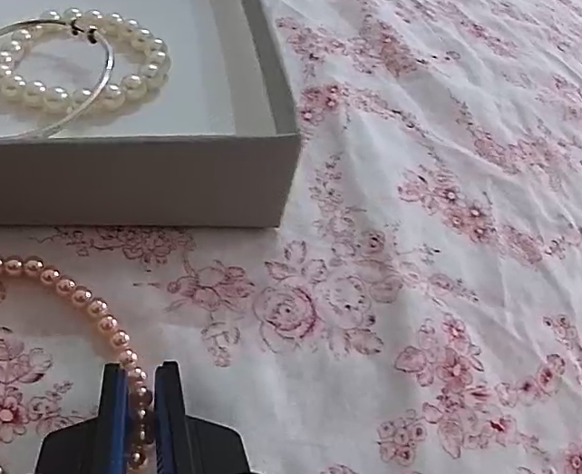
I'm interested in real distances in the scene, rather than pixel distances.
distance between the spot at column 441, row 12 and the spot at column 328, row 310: 8.7 in.
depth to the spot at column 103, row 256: 5.7 in.
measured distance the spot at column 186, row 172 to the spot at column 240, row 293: 1.4 in.
